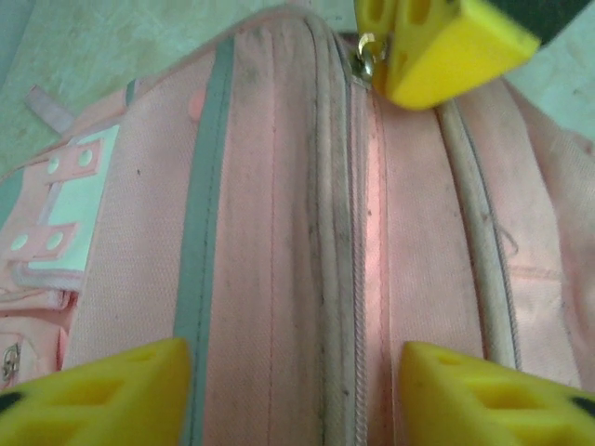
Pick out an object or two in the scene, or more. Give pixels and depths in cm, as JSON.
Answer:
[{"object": "slider", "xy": [370, 51], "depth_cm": 12.0}]

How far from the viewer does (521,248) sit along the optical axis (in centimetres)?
10.9

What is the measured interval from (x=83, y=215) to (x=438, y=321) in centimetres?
20.1

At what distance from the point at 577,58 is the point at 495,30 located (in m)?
0.201

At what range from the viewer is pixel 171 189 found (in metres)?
0.149

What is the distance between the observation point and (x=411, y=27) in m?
0.102

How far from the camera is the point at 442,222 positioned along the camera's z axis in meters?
0.111

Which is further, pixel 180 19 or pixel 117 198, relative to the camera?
pixel 180 19

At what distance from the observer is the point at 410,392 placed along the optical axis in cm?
8.7

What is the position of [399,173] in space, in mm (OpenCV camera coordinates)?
(35, -17, 119)

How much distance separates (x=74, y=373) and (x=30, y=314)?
16.3 centimetres

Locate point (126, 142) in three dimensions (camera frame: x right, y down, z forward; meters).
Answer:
(-0.079, -0.040, 0.175)

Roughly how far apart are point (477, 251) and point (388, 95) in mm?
56

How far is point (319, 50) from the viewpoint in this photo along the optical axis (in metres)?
0.123

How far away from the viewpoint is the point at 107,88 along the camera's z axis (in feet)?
1.358

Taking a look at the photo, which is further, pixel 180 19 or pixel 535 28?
pixel 180 19

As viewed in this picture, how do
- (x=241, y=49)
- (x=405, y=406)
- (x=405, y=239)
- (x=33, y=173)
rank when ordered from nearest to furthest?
(x=405, y=406) < (x=405, y=239) < (x=241, y=49) < (x=33, y=173)

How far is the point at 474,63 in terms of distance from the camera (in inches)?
3.94
